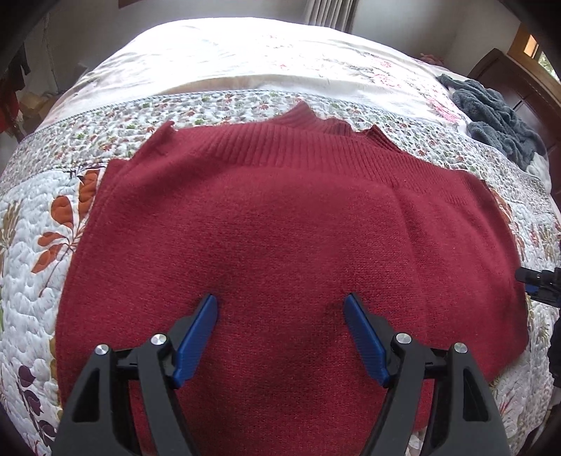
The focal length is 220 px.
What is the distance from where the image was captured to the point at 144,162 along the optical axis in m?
0.149

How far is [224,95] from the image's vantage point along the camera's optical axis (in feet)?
0.855

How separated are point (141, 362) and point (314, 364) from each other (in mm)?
86

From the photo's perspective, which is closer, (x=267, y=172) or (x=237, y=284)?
(x=237, y=284)

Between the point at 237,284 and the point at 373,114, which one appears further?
the point at 373,114

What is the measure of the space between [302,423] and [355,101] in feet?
1.410

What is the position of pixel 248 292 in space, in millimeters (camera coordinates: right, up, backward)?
(-19, -31, -120)

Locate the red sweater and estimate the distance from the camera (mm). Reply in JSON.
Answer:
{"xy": [281, 246], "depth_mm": 136}

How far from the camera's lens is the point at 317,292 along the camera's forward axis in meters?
0.123

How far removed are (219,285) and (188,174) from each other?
90mm

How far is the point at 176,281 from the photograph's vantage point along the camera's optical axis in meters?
0.117

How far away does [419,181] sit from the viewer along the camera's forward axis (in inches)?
7.83

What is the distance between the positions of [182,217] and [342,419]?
16.3 cm

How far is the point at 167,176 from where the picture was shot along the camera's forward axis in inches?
5.62

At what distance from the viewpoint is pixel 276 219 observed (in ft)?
0.476

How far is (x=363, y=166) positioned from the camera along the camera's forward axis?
0.628ft

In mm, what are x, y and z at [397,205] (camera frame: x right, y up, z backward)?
(101, 29, -166)

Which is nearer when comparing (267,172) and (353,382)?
(353,382)
